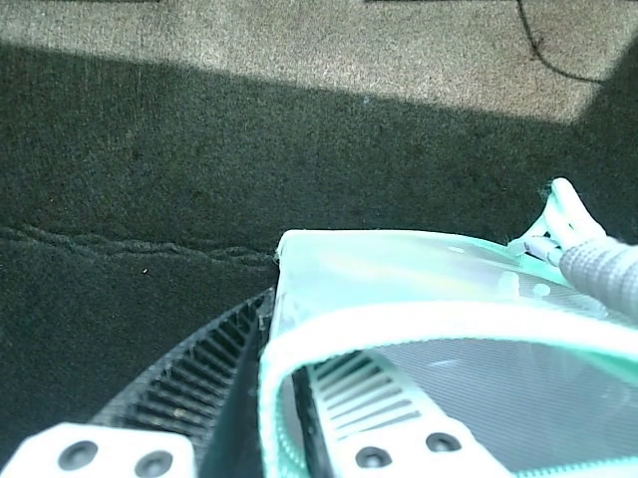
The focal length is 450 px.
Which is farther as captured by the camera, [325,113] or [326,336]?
[325,113]

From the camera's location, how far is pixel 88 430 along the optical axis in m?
0.074

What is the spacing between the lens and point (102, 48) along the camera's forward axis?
233mm

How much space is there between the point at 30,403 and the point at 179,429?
234 millimetres

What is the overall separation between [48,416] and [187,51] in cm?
22.1

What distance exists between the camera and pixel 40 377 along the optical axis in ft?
0.843

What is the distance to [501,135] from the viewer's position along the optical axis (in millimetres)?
233

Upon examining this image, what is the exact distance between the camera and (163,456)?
7.1 cm

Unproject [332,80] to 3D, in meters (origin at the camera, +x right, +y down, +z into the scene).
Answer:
(0.010, -0.079, 0.231)

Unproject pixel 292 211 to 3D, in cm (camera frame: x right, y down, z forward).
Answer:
(-1.0, -1.2, 23.9)

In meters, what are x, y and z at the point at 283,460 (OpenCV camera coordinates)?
(-0.006, 0.050, 0.100)

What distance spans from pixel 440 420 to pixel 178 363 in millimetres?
57

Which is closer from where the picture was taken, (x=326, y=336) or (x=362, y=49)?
(x=326, y=336)

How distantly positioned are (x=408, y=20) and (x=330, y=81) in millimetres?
49

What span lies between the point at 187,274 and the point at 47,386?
4.22 inches

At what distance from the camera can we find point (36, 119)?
0.238 metres

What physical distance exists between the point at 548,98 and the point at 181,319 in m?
0.225

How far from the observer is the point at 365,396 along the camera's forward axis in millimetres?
89

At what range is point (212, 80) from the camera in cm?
23.3

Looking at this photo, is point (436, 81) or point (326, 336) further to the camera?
point (436, 81)

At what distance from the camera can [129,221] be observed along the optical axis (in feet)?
0.795
